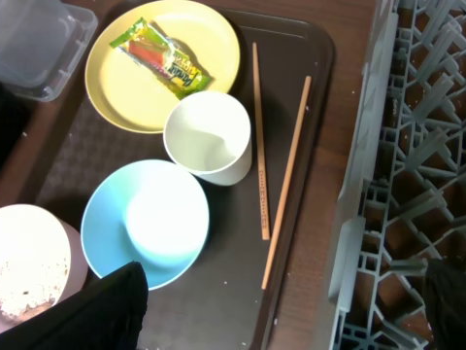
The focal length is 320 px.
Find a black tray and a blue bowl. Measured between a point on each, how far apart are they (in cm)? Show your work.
Black tray: at (211, 311), depth ≈ 30.6 cm
Blue bowl: at (144, 225), depth ≈ 33.2 cm
Gap across the image ≈ 11.0 cm
Depth gap = 33.2 − 30.6 = 2.6 cm
Total distance = √(gap across the image² + depth gap²) = √(11.0² + 2.6²) = 11.3 cm
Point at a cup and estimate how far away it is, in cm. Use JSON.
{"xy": [207, 131], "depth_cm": 33.1}
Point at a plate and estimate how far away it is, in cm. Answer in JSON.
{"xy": [133, 101], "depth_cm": 37.6}
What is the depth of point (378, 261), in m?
0.297
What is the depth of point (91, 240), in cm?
29.1
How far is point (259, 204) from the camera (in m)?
0.334
